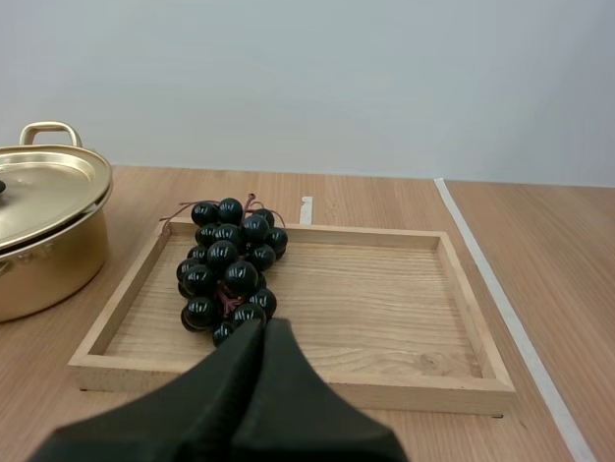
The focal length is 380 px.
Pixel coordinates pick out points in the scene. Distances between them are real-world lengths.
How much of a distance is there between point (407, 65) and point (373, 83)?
1.52 inches

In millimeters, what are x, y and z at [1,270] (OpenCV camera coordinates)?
(-193, 25, 239)

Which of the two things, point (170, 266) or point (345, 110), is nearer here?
point (170, 266)

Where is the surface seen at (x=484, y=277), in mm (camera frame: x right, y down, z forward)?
(156, 41, 331)

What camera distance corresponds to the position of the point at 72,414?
0.22 m

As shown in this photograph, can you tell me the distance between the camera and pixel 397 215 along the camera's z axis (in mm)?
409

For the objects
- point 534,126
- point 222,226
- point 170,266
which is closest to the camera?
point 222,226

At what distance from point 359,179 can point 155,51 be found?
269 millimetres

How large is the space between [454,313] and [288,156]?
0.28 metres

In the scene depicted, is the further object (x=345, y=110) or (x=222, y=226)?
(x=345, y=110)

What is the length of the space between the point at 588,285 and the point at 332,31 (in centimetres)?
34.0

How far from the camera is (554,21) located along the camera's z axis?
1.231 ft

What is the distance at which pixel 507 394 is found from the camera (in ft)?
0.72

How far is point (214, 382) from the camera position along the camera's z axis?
0.07 m

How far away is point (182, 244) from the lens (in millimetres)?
343

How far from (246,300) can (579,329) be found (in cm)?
25.1

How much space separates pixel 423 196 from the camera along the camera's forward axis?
44.8 cm

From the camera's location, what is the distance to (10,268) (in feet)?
0.80

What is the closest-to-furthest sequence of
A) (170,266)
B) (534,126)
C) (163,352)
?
(163,352), (170,266), (534,126)

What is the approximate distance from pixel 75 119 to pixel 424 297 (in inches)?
17.45

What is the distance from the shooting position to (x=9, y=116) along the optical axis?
0.46 meters

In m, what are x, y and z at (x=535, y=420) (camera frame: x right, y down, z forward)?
(0.138, 0.114, 0.226)

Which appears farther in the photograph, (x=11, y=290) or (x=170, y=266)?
(x=170, y=266)
